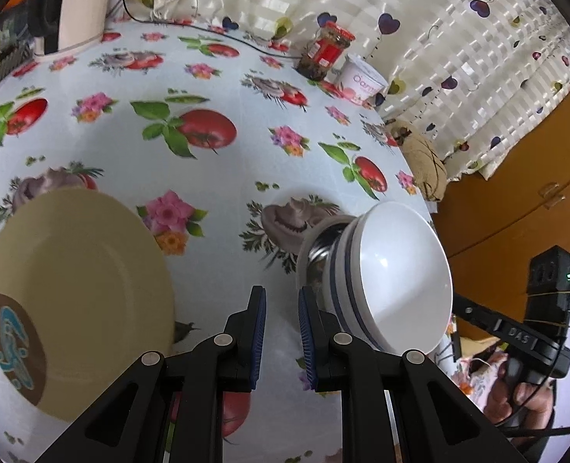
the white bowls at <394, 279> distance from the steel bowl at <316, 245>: 2.7 inches
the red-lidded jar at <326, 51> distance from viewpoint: 14.2 inches
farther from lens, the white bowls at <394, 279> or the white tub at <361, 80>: the white tub
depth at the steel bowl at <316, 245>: 7.0 inches
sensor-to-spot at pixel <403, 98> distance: 22.8 inches
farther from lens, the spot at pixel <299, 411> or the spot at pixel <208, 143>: the spot at pixel <208, 143>
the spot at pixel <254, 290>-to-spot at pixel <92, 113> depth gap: 2.1 inches
